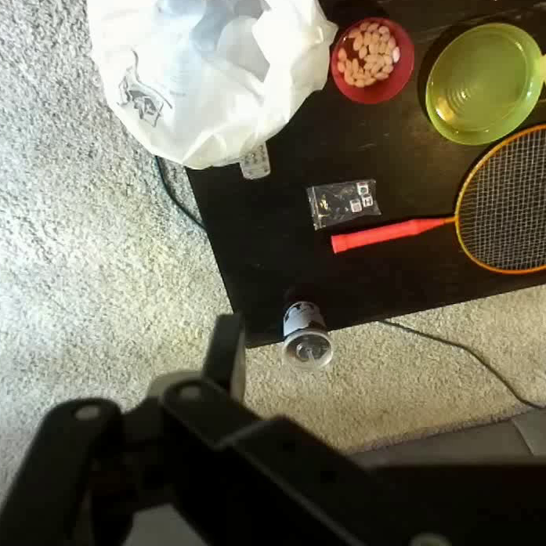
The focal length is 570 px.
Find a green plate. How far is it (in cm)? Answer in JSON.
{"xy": [484, 84], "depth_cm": 90.5}
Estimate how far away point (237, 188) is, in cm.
96.9
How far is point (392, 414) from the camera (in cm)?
181.6
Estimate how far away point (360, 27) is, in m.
0.837
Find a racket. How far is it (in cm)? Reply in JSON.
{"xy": [536, 197], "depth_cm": 102.8}
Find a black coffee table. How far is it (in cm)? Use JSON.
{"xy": [273, 240], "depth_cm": 103.1}
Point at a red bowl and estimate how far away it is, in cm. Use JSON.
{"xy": [371, 60], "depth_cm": 86.4}
